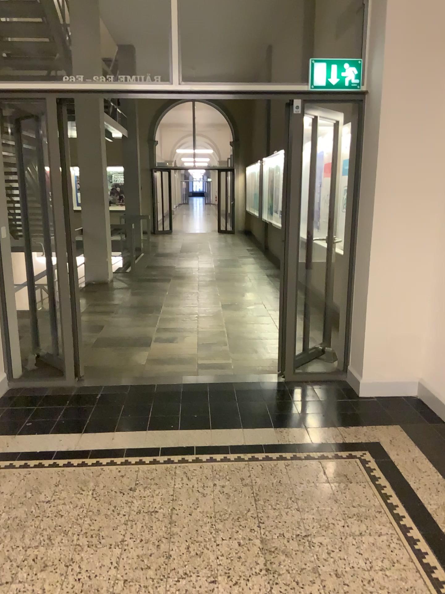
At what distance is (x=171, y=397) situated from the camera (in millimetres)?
3616

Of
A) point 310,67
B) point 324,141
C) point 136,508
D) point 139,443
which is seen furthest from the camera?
point 324,141

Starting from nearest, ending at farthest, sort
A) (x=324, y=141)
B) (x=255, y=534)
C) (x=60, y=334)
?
(x=255, y=534) → (x=60, y=334) → (x=324, y=141)

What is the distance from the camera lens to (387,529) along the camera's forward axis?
2209 mm

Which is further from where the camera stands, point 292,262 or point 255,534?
point 292,262

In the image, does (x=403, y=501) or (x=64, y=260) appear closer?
(x=403, y=501)

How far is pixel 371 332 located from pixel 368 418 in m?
0.62

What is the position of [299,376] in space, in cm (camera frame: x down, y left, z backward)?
(63, -61, -396)

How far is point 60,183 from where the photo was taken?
11.5 feet

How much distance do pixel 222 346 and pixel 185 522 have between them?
2503mm

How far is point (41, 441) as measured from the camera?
288 centimetres

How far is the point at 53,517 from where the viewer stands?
7.49ft

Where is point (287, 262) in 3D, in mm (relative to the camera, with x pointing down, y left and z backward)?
(-277, -522, -3949)

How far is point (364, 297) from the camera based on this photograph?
347 cm

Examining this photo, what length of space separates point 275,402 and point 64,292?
1784mm

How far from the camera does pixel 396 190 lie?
336 cm

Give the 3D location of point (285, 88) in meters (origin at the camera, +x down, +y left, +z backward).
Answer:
(-1.43, -0.43, -3.37)

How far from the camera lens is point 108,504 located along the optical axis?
2.38 meters

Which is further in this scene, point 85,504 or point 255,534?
point 85,504

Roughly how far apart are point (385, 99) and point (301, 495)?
2.48 meters

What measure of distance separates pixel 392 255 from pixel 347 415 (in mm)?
1149

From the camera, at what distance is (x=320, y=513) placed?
232cm

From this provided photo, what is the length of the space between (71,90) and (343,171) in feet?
7.46
